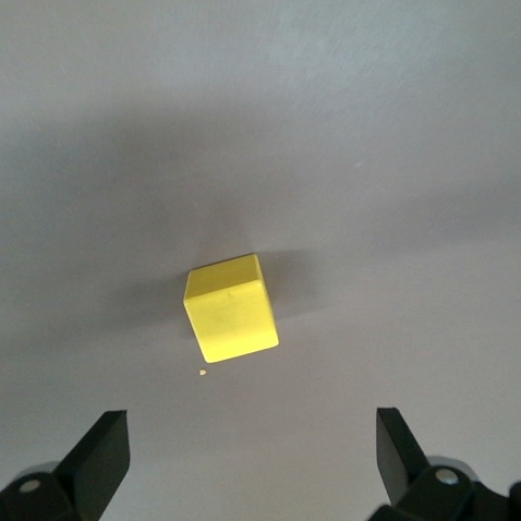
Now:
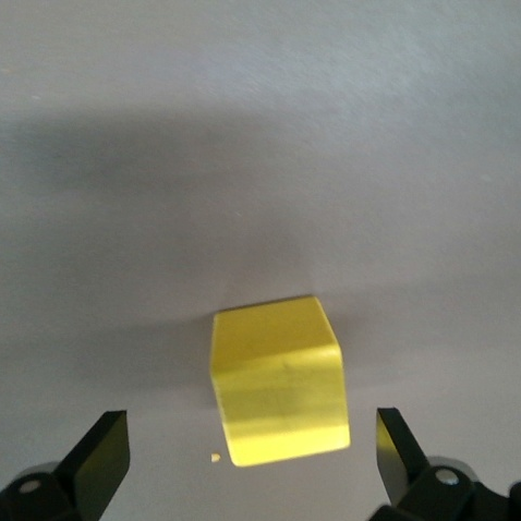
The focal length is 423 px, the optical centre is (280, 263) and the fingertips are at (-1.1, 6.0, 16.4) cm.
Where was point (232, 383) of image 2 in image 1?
[198, 308]
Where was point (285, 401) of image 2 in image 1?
[232, 318]
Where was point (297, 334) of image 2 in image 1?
[238, 276]
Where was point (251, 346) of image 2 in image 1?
[209, 286]
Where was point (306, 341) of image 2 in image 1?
[243, 280]
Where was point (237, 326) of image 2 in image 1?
[202, 277]
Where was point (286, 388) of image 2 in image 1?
[232, 309]
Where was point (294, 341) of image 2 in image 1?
[236, 280]
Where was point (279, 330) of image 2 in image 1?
[228, 276]
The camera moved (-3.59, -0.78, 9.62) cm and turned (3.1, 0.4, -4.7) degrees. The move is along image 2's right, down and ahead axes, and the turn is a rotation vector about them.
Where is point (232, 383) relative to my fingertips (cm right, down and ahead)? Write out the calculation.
Match in image 1: (198, 308)
Lens distortion: small
Corrected for the turn = (198, 308) rotated by (-3.1, -0.4, 4.7) degrees = (190, 324)
Shift in y = 324 − 383 = -59 px
Pixels from centre = 324 − 263 = 61 px
Depth = (focal length × move down − pixels from centre × move ahead) ÷ shift = (423 × (-0.78) − 61 × 9.62) ÷ (-59) = (-329.94 − 586.82) ÷ (-59) = -916.76 ÷ (-59) = 15.5 cm
Right of the camera = (x − centre x) × depth ÷ focal length = (232 − 280) × 15.5 ÷ 423 = -1.8 cm
Down from the camera = (y − centre y) × depth ÷ focal length = (383 − 263) × 15.5 ÷ 423 = 4.4 cm
From the fingertips = (right, down, depth) − fingertips = (-1.8, 4.4, 15.5) − (-1.1, 6.0, 16.4) = (-0.7, -1.6, -0.9) cm
Would the fingertips close on that exact spot? maybe
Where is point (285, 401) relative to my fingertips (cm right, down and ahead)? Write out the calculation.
Match in image 1: (232, 318)
Lens distortion: small
Corrected for the turn = (232, 318) rotated by (-3.1, -0.4, 4.7) degrees = (223, 337)
Shift in y = 337 − 401 = -64 px
Pixels from centre = 337 − 263 = 74 px
Depth = (focal length × move down − pixels from centre × move ahead) ÷ shift = (423 × (-0.78) − 74 × 9.62) ÷ (-64) = (-329.94 − 711.88) ÷ (-64) = -1041.82 ÷ (-64) = 16.3 cm
Right of the camera = (x − centre x) × depth ÷ focal length = (285 − 280) × 16.3 ÷ 423 = 0.2 cm
Down from the camera = (y − centre y) × depth ÷ focal length = (401 − 263) × 16.3 ÷ 423 = 5.3 cm
From the fingertips = (right, down, depth) − fingertips = (0.2, 5.3, 16.3) − (-1.1, 6.0, 16.4) = (1.3, -0.7, -0.1) cm
Would the fingertips close on that exact spot? yes
